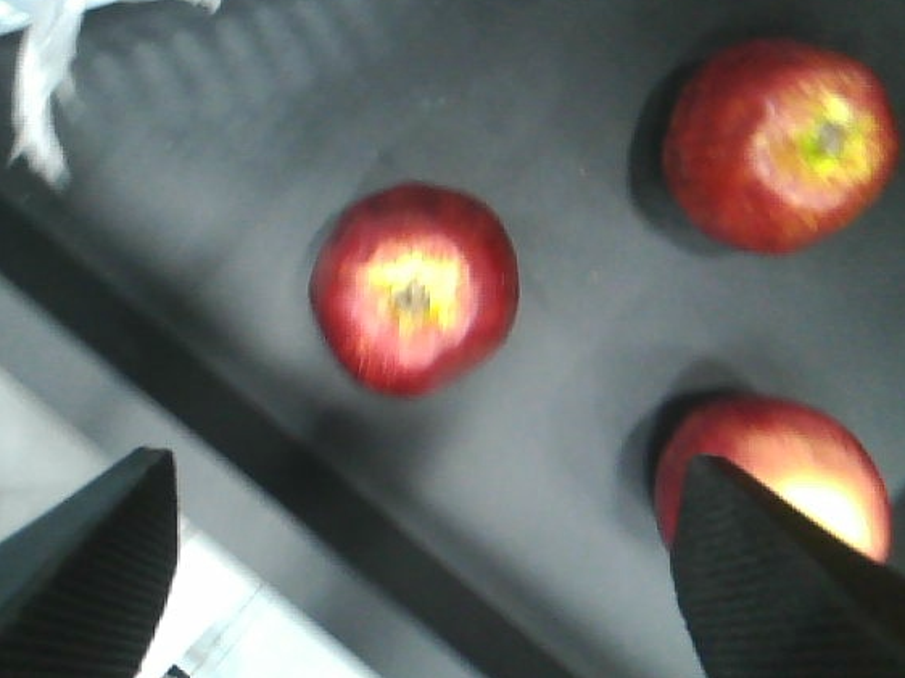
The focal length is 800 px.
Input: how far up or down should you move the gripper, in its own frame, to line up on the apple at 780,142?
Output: Up: 1.1 in.
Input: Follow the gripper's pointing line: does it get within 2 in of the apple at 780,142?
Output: No.
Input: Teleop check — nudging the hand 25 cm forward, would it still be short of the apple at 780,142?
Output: No.
